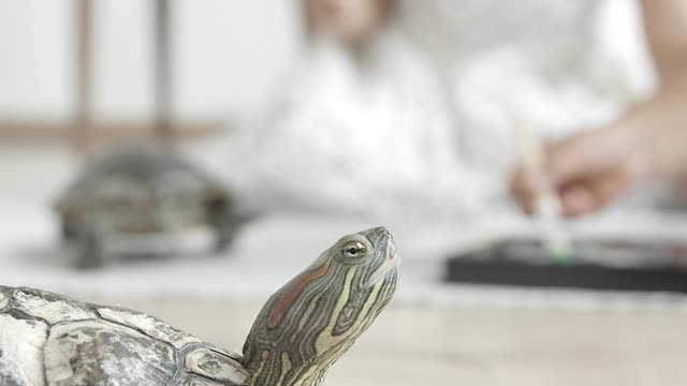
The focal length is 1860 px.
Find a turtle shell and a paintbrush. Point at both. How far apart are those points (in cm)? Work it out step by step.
Turtle shell: at (141, 189), depth ~ 164.9 cm
Paintbrush: at (545, 201), depth ~ 167.2 cm
Offset across the image ~ 36.2 cm
Depth offset = 167.2 - 164.9 = 2.3 cm
Distance = sqrt(offset across the image**2 + depth offset**2) = sqrt(36.2**2 + 2.3**2) = 36.3 cm
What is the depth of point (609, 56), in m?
2.279
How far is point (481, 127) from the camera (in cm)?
226.1
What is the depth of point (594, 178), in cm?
173.4
